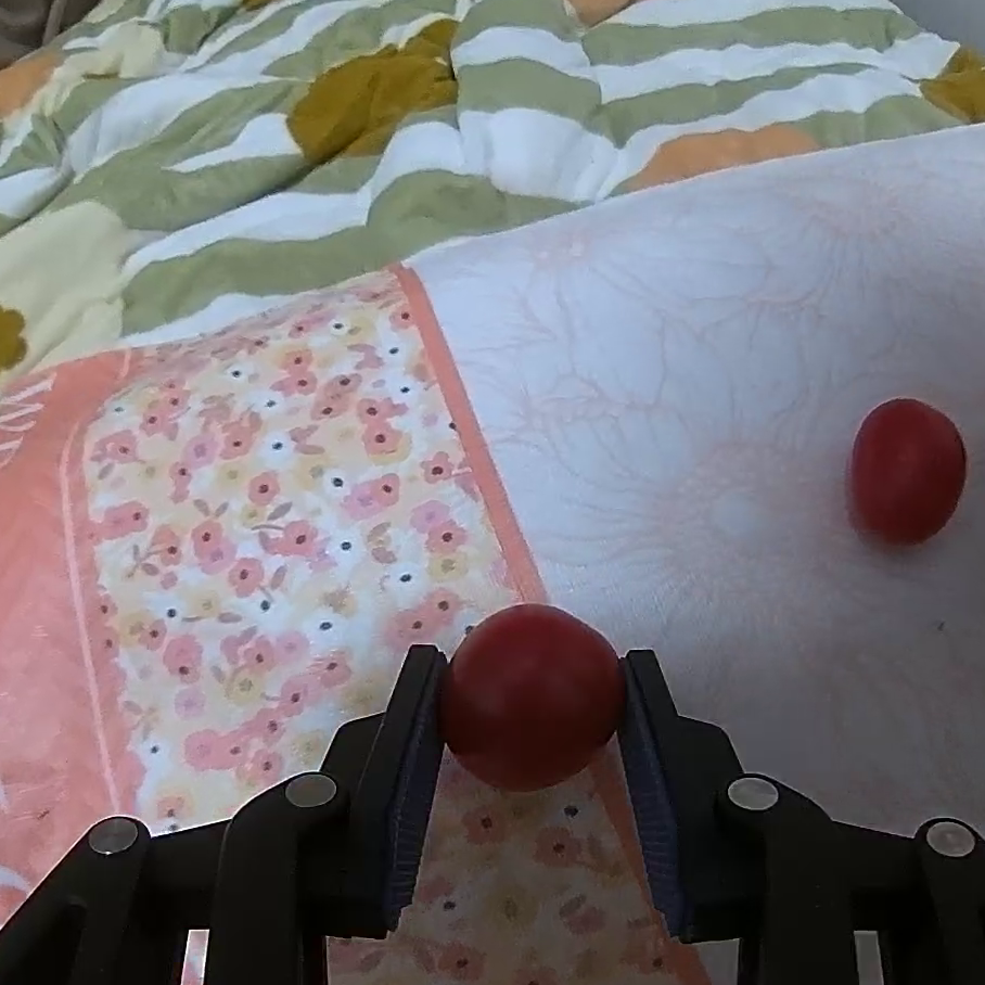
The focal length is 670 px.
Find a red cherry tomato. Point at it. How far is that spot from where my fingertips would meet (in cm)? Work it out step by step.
Where the fingertips would meet: at (533, 671), depth ≈ 13.1 cm
Red cherry tomato: at (535, 683), depth ≈ 10.2 cm
Ahead = object depth - fingertip depth = 10.2 - 13.1 = -2.9 cm
Right of the fingertips ≈ 0.0 cm
Down from the fingertips ≈ -0.6 cm
Straight-line distance = sqrt(ahead^2 + right^2 + down^2) = sqrt((-2.9)^2 + 0.0^2 + (-0.6)^2) = 3.0 cm
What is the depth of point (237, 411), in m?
0.166
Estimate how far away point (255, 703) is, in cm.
13.6
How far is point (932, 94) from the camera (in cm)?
42.9
